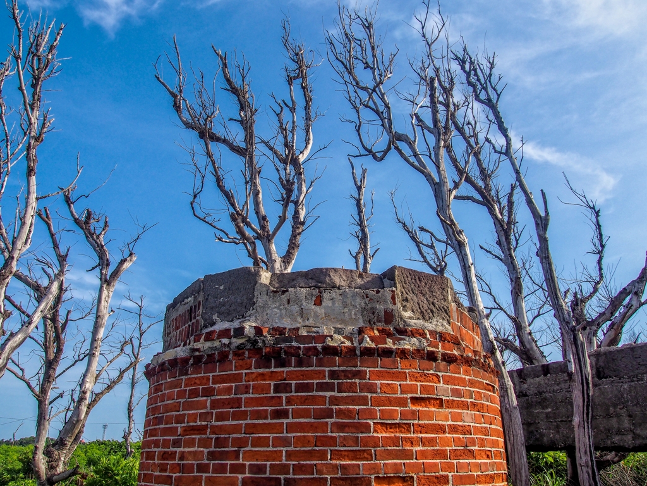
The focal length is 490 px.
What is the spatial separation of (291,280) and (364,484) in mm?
1436

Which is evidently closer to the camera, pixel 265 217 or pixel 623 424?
pixel 623 424

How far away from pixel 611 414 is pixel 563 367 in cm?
76

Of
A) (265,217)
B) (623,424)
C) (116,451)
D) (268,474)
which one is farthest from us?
(116,451)

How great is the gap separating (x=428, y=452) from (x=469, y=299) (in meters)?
4.98

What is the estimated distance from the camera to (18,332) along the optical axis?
933 centimetres

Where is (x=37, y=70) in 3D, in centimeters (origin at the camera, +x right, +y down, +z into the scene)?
(-608, -366, 1040)

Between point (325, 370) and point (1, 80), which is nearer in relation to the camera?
point (325, 370)

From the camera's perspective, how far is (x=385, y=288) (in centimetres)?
361

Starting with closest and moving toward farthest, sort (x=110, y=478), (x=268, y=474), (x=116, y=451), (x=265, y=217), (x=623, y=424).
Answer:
1. (x=268, y=474)
2. (x=623, y=424)
3. (x=265, y=217)
4. (x=110, y=478)
5. (x=116, y=451)

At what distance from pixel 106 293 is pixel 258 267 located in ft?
30.4

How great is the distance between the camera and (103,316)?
11.3 metres

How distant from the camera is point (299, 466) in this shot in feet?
9.78

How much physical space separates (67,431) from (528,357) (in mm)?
9537

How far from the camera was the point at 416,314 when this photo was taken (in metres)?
3.59

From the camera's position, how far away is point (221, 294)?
3.71 metres

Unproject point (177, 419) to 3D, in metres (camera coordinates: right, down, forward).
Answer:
(-1.03, 1.25, 3.46)

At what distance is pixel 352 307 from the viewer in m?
3.47

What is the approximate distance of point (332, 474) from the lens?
2959mm

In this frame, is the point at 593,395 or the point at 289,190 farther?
the point at 289,190

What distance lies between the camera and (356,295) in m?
3.51

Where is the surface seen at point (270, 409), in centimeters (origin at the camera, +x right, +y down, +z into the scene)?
(-34, 107, 314)

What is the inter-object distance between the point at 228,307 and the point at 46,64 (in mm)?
9654
